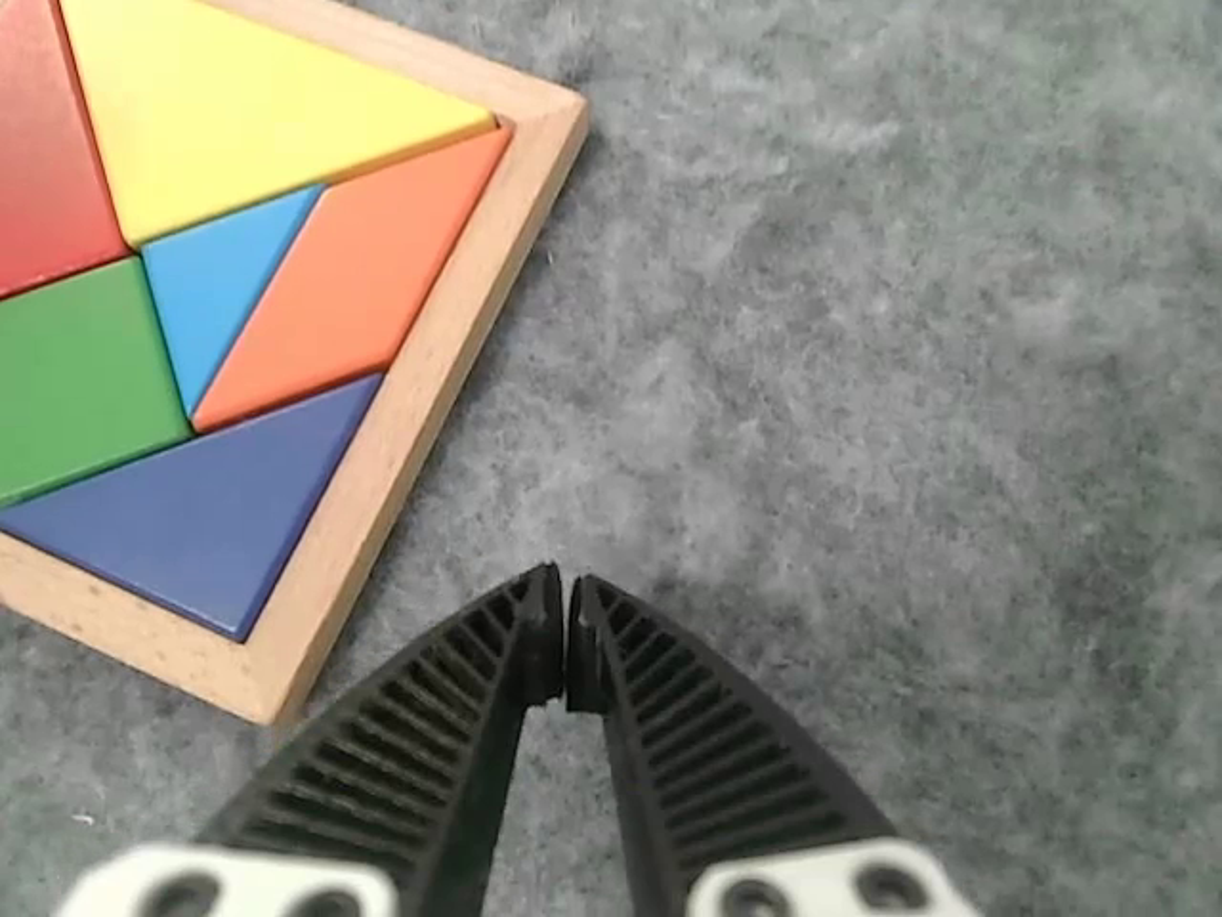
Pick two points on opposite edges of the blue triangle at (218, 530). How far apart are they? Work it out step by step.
True size ≈ 3.1 cm
Opposite edges: (187, 444), (253, 623)
Apparent size = √((253 - 187)² + (623 - 444)²) = 191 px
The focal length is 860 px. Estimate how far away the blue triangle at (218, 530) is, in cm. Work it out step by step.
Depth = focal length × true size / apparent size = 860 × 3.1 / 191 = 14.0 cm
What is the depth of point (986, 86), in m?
0.167
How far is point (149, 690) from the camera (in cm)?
14.1
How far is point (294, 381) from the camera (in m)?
0.143
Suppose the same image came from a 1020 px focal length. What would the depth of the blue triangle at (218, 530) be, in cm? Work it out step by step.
Depth = focal length × true size / apparent size = 1020 × 3.1 / 191 = 16.6 cm
